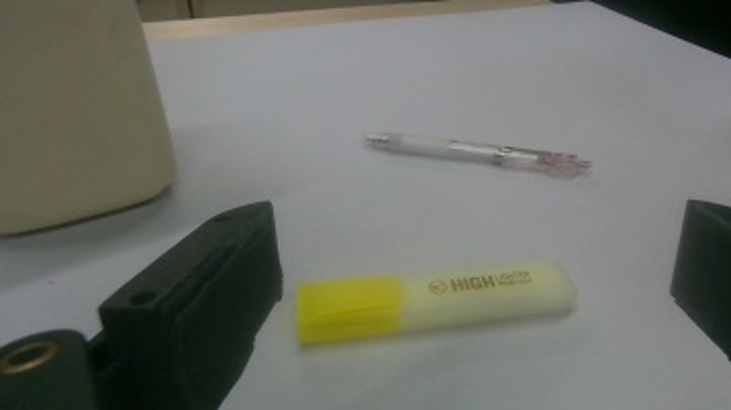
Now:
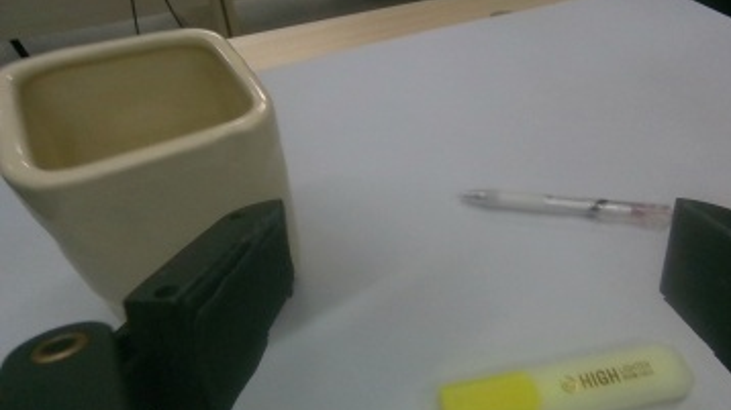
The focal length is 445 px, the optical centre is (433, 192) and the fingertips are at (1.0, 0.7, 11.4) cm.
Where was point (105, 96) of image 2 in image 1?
out of view
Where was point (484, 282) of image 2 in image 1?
[373, 209]
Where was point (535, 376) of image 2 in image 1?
[403, 278]
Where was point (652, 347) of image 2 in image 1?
[537, 262]
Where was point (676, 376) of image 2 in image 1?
[557, 286]
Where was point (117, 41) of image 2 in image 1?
out of view
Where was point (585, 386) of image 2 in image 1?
[455, 289]
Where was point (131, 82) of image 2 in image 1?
out of view
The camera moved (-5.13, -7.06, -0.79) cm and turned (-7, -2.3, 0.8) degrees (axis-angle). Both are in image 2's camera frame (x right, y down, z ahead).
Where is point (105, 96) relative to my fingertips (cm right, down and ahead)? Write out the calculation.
In image 1: out of view, so can't triangulate
Depth: about 18.6 cm
Right of the camera: about -13.9 cm
Down from the camera: about -4.0 cm
From the fingertips = (right, down, depth) - fingertips = (-13.9, -4.0, 18.6) - (1.0, 0.7, 11.4) = (-14.9, -4.7, 7.2) cm
Between the fingers? no
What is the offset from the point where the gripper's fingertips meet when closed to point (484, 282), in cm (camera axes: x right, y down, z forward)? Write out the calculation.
In image 1: (373, 209)
Lens distortion: small
Corrected for the turn = (373, 209) rotated by (7, 2.3, -0.8) degrees = (391, 155)
Shift in y = 155 - 282 = -127 px
Pixels from centre = 155 - 192 = -37 px
Depth = (focal length * move down - pixels from centre * move ahead) / shift = (445 * (-7.06) - (-37) * (-0.79)) / (-127) = (-3141.7 - 29.23) / (-127) = -3170.93 / (-127) = 25.0 cm
Right of the camera = (x - centre x) * depth / focal length = (484 - 433) * 25.0 / 445 = 2.9 cm
Down from the camera = (y - centre y) * depth / focal length = (282 - 192) * 25.0 / 445 = 5.1 cm
From the fingertips = (right, down, depth) - fingertips = (2.9, 5.1, 25.0) - (1.0, 0.7, 11.4) = (1.9, 4.4, 13.6) cm
Between the fingers? no
